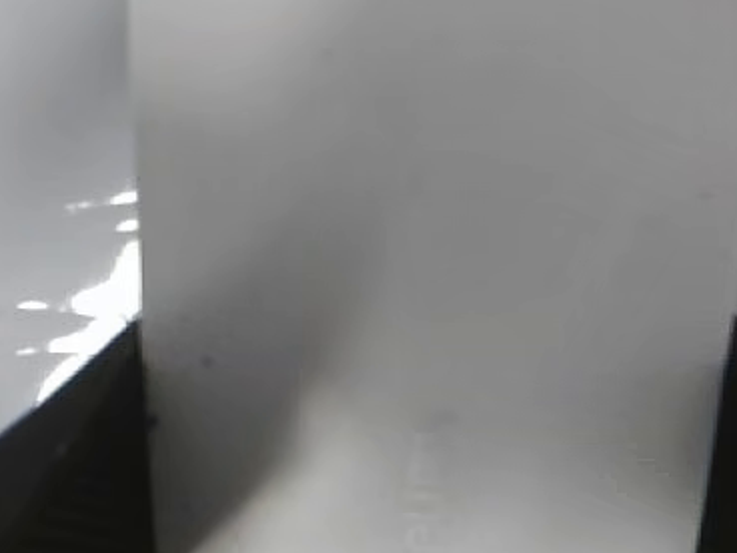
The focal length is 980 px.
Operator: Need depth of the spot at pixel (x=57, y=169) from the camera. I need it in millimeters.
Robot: 138
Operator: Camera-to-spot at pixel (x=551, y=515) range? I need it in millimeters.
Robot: 112
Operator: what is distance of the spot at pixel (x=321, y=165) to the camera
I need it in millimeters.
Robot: 100
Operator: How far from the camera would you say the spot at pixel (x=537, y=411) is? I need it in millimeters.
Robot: 107
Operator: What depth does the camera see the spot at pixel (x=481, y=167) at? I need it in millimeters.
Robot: 98
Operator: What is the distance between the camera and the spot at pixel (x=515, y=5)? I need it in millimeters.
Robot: 92
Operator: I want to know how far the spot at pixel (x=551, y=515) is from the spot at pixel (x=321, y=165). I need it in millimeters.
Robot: 47
